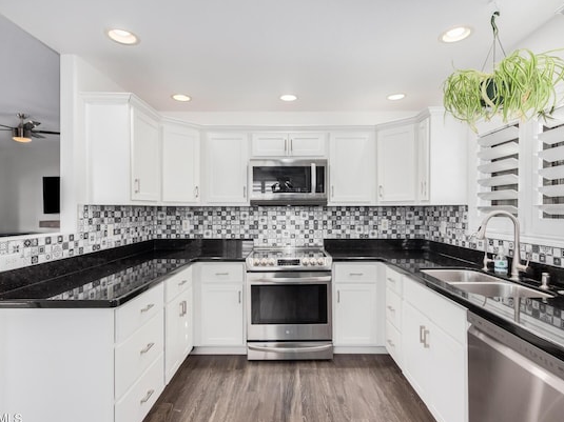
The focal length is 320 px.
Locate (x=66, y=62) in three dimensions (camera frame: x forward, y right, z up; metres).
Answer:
(2.14, -1.43, 0.99)

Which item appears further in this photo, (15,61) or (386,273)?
(386,273)

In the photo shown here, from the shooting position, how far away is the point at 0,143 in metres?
1.62

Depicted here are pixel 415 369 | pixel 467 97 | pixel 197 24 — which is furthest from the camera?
pixel 415 369

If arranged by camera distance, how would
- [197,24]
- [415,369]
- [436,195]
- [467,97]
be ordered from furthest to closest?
[436,195]
[415,369]
[197,24]
[467,97]

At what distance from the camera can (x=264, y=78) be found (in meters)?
2.49

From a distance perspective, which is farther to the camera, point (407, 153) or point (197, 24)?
point (407, 153)

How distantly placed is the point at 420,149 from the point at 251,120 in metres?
1.69

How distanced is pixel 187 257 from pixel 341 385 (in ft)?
5.49

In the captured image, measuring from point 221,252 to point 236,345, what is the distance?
2.90 feet

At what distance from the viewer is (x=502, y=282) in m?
1.94

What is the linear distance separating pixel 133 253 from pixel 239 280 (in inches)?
40.7

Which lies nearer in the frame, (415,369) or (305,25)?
(305,25)

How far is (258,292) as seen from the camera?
2.74 meters

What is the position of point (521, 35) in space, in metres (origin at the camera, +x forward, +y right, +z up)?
(1.92, 1.45, 1.07)

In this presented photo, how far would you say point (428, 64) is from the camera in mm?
2279

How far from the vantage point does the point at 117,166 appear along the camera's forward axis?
2.27m

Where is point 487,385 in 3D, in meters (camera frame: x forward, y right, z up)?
(1.35, 0.88, -0.75)

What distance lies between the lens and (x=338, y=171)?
3.11 m

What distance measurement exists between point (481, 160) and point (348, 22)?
4.92 feet

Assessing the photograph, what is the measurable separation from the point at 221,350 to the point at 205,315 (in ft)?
1.24

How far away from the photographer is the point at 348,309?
9.19 feet

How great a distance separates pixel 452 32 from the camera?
186 centimetres
